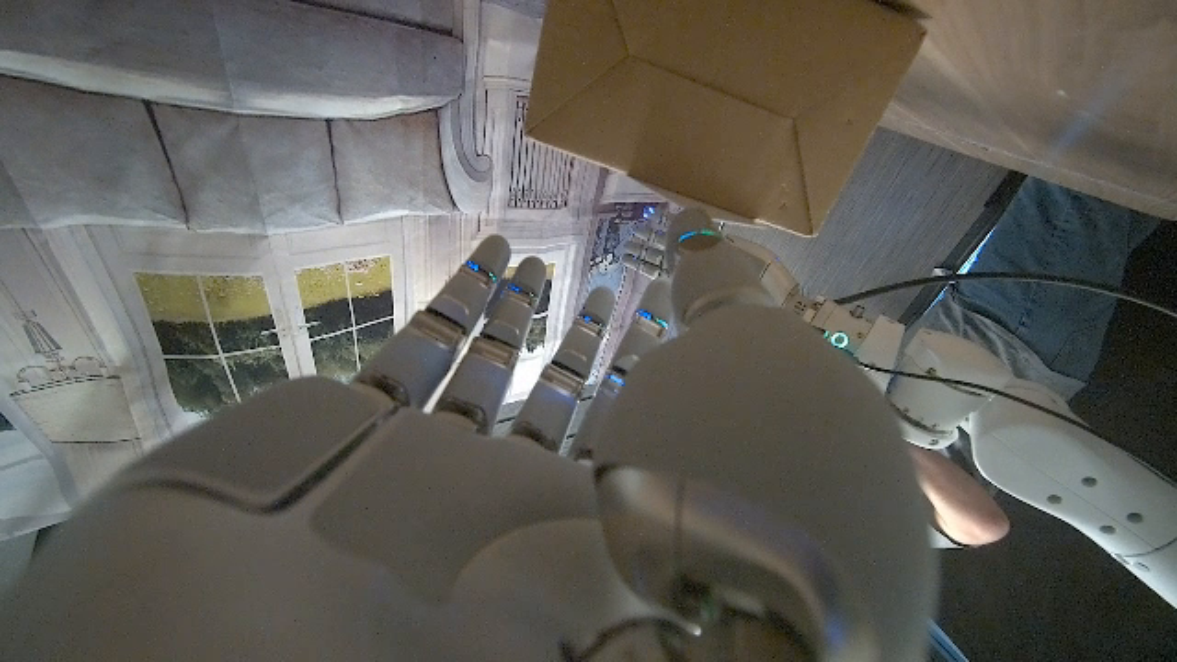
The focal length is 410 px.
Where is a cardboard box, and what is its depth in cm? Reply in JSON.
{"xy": [729, 96], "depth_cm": 17.3}
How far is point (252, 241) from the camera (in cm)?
59.3
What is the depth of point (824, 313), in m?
0.397
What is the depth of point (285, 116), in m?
0.543
